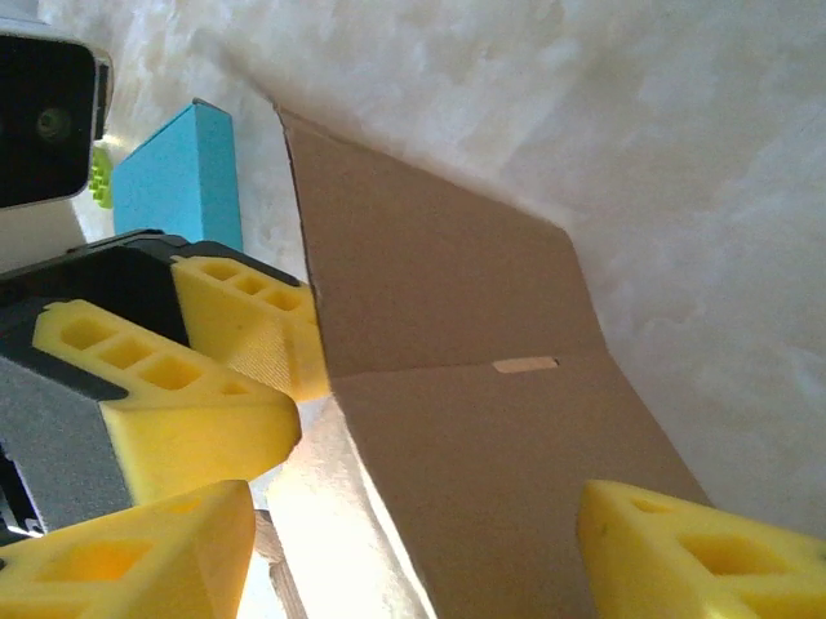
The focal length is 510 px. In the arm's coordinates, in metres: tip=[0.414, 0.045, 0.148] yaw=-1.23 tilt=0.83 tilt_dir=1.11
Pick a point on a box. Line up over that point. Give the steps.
Box: pixel (176, 186)
Spot straight below the gripper: (441, 497)
Gap right in the image: about -0.291 m
Gap up in the image: about 0.157 m
Image right, in the arm's axes = (cos(yaw), sin(yaw)) = (cos(-1.23), sin(-1.23)) = (0.334, -0.942)
Image up, in the arm's axes = (-sin(yaw), cos(yaw)) = (0.942, 0.334)
Move = gap right * image right + gap up * image up = -0.291 * (0.334, -0.942) + 0.157 * (0.942, 0.334) = (0.051, 0.327) m
Goal = tip + move = (0.414, 0.045) + (0.051, 0.327) = (0.465, 0.372) m
Distance to move = sqrt(0.051^2 + 0.327^2) = 0.331 m
Lined up to begin with (within 0.02 m)? 0.331 >= 0.02, so no
